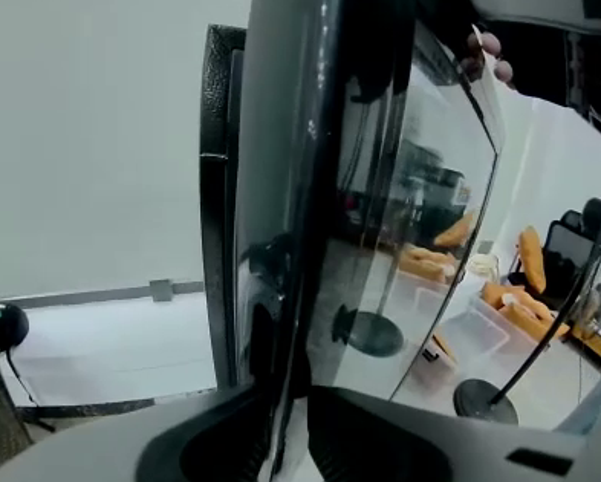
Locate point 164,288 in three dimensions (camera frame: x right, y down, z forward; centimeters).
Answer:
(-50.5, 16.5, 76.3)

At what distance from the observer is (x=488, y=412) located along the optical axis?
739 millimetres

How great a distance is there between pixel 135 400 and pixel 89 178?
2.559 ft

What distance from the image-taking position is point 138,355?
0.57 meters

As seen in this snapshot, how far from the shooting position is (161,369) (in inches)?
23.99

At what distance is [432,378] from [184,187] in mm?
1285

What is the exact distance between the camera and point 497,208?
1.52 m

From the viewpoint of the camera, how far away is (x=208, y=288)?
0.622ft

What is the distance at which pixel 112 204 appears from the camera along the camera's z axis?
23.33 inches

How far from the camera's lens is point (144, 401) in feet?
2.05

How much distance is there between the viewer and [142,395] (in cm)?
61.1

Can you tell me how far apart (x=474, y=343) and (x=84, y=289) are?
190.1 centimetres

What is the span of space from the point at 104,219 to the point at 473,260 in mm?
2182

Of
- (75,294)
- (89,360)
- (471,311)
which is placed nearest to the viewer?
(89,360)

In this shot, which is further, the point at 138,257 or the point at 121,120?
the point at 138,257

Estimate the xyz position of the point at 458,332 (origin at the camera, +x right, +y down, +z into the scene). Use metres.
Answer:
(0.981, 0.533, 1.199)

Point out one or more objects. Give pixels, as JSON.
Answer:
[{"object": "door", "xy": [305, 121]}]

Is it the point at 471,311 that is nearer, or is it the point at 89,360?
the point at 89,360
